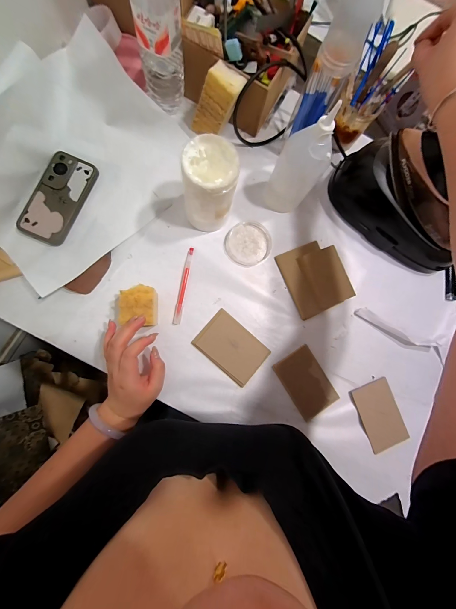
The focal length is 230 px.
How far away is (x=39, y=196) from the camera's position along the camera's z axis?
404 millimetres

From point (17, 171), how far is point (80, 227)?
110 mm

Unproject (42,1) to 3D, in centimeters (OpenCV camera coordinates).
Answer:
(-30.2, -49.3, 38.0)

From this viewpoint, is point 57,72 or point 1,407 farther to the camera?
point 1,407

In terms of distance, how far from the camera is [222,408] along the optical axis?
0.417 m

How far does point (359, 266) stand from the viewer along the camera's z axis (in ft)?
1.564

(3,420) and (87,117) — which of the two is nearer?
(87,117)

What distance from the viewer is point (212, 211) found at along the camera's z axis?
0.386m

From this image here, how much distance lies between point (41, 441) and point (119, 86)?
847 mm

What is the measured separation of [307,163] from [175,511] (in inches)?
18.07

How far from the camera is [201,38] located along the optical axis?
375 millimetres

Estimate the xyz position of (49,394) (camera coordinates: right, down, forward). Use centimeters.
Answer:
(-50.1, 25.3, 65.4)

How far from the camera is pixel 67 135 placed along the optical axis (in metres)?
0.417

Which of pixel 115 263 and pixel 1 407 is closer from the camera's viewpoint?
pixel 115 263

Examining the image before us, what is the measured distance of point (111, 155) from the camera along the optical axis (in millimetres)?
437

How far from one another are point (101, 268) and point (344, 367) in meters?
0.493

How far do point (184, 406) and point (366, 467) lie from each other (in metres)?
0.353

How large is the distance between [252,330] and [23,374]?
651 millimetres

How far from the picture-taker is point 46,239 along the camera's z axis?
0.406 m

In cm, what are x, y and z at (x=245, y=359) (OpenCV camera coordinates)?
(3.3, 10.0, 42.7)

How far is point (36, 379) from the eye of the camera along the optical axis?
636mm
